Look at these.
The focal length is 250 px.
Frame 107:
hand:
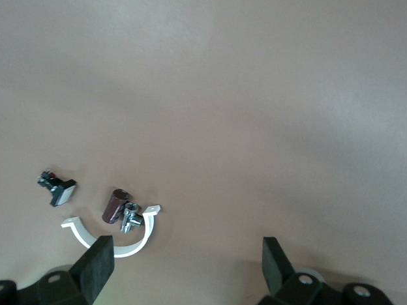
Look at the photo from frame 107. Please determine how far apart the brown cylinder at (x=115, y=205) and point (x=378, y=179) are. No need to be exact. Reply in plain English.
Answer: About 45 cm, straight-line.
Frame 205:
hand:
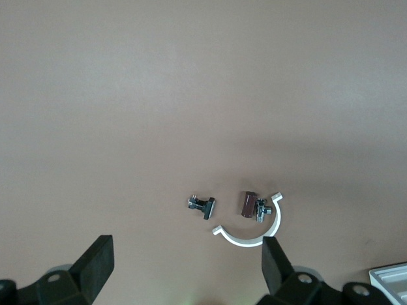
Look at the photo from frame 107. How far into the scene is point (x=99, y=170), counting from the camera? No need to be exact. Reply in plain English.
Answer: Somewhere near 46 cm.
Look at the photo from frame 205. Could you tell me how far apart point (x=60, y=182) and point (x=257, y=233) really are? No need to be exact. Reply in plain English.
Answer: My estimate is 54 cm.
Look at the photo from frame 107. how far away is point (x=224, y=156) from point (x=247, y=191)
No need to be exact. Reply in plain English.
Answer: Just about 8 cm.
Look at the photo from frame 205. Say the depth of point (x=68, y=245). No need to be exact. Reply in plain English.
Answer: Maybe 70 cm.
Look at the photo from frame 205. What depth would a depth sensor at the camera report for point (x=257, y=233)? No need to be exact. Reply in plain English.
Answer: Its depth is about 66 cm.
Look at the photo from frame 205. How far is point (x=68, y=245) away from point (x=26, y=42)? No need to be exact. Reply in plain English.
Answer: Around 54 cm, point to point.
